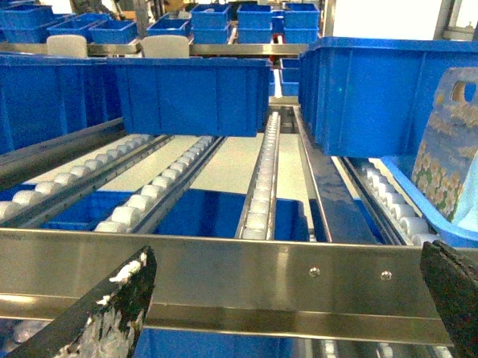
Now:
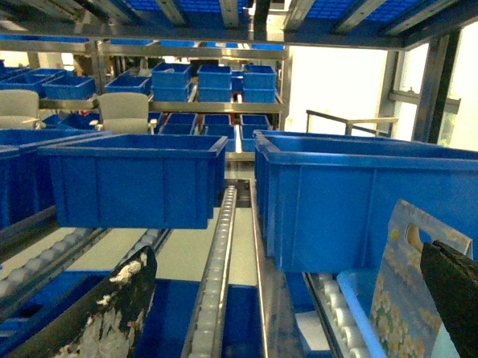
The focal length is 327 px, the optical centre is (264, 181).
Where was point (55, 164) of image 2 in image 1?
[121, 74]
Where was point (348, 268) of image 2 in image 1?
[391, 152]
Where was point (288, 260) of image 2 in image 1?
[335, 144]
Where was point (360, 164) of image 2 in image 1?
[409, 48]
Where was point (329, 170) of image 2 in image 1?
[378, 55]
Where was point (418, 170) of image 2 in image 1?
[467, 55]
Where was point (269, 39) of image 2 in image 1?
out of view
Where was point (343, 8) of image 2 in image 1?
out of view
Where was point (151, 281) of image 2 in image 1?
on the gripper
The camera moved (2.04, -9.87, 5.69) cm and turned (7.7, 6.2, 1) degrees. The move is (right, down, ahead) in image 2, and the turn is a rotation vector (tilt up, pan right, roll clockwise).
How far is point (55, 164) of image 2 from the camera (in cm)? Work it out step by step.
In image 1: (121, 74)
Lens distortion: small
Corrected for the turn = (121, 74) rotated by (-7.7, -6.2, -1) degrees = (81, 119)
Disparity in y = 119 - 164 = -45 px
Pixels from centre = 119 - 181 = -62 px
Depth = (focal length * move down - pixels from centre * move ahead) / disparity = (327 * (-9.87) - (-62) * 5.69) / (-45) = (-3227.49 - (-352.78)) / (-45) = -2874.71 / (-45) = 63.9 cm
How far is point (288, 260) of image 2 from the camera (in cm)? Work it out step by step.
In image 1: (335, 144)
Lens distortion: small
Corrected for the turn = (335, 144) rotated by (-7.7, -6.2, -1) degrees = (298, 187)
Disparity in y = 187 - 260 = -73 px
Pixels from centre = 187 - 181 = 6 px
Depth = (focal length * move down - pixels from centre * move ahead) / disparity = (327 * (-9.87) - 6 * 5.69) / (-73) = (-3227.49 - 34.14) / (-73) = -3261.63 / (-73) = 44.7 cm
